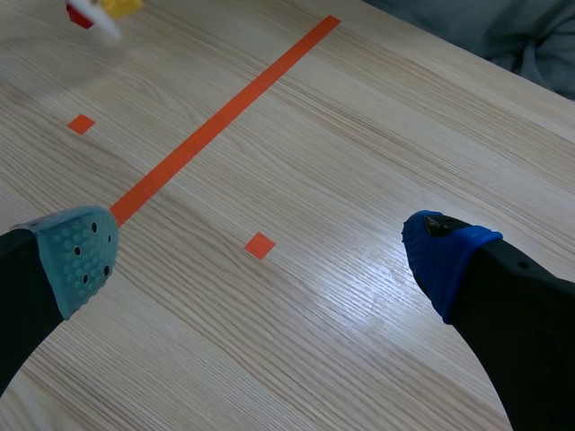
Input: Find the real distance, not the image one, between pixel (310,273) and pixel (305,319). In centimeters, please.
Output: 3.9 centimeters
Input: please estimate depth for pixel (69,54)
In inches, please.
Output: 15.4 inches
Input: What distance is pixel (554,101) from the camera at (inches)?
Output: 17.5 inches
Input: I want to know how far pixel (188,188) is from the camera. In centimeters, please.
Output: 32.7 centimeters
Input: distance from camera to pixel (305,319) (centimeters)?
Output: 28.4 centimeters
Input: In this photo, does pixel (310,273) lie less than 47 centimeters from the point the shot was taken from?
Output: Yes
